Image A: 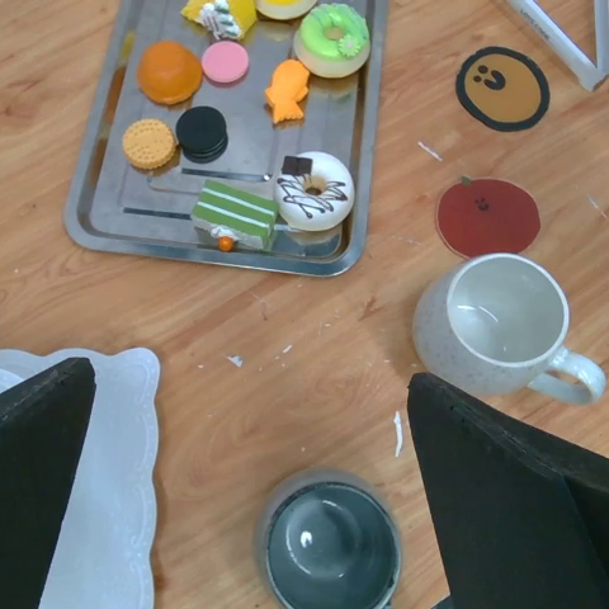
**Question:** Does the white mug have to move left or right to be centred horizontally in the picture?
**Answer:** Left.

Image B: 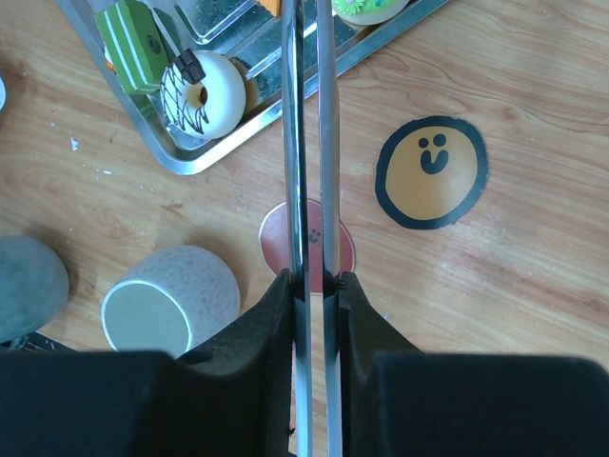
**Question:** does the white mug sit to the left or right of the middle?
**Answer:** Left.

